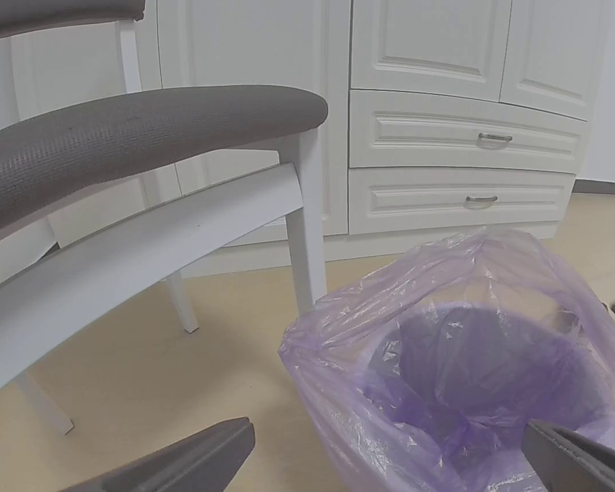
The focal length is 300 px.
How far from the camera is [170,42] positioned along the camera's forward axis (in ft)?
1.824

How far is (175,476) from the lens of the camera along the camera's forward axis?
0.058m

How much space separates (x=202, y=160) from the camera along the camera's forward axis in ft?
2.241

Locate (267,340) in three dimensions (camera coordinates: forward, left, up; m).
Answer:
(0.596, 0.086, -0.189)

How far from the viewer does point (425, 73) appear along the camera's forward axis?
24.00 inches

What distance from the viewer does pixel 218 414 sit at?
1.489ft

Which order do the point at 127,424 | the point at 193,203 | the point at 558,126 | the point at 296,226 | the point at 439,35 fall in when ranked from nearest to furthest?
the point at 193,203
the point at 296,226
the point at 127,424
the point at 439,35
the point at 558,126

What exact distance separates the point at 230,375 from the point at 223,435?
0.494 metres

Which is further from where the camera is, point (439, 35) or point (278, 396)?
point (439, 35)

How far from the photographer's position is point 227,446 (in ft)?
0.258

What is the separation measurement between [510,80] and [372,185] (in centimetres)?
47.1

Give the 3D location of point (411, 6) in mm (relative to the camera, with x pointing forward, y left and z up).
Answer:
(538, -194, 540)

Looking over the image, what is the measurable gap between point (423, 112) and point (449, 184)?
21.1 centimetres

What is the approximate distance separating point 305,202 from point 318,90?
47.6 cm

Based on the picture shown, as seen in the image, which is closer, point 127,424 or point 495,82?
point 127,424

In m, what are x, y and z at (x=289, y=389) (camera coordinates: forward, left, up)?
(0.482, 0.039, -0.244)

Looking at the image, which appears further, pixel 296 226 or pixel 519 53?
pixel 519 53

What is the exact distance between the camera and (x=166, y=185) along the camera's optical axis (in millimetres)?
700

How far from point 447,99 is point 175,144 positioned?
70.5 centimetres

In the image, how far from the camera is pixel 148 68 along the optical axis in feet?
1.886

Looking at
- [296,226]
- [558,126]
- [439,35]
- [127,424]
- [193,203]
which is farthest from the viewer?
[558,126]

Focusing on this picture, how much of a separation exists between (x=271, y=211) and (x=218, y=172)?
51.7cm

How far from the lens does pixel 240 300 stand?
728 millimetres
